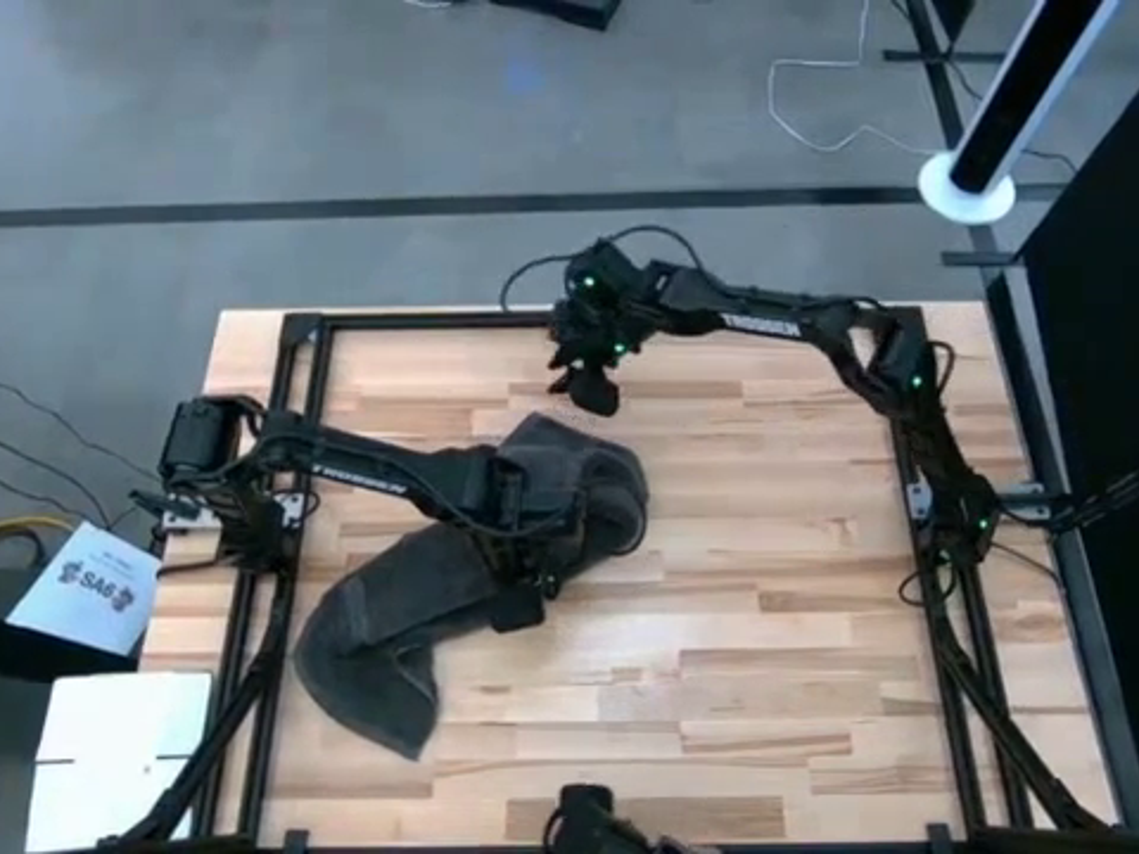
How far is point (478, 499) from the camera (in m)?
0.74
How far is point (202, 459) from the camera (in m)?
0.67
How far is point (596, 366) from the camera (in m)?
0.98
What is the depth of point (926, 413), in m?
0.80
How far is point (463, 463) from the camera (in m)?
0.74
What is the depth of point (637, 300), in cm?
88.9
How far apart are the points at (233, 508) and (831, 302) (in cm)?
66.4
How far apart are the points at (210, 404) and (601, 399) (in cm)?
44.5
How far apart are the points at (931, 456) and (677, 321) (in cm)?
32.1
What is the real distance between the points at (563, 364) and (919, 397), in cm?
47.7
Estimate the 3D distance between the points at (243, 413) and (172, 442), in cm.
6.9
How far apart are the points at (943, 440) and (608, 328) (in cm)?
40.8
